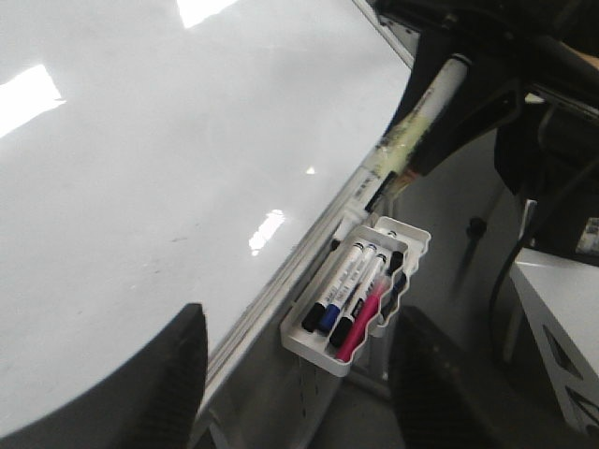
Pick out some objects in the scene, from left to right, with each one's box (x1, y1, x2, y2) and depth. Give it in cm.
white plastic tray: [280, 217, 431, 377]; 71.9 cm
pink marker: [335, 276, 389, 362]; 49.5 cm

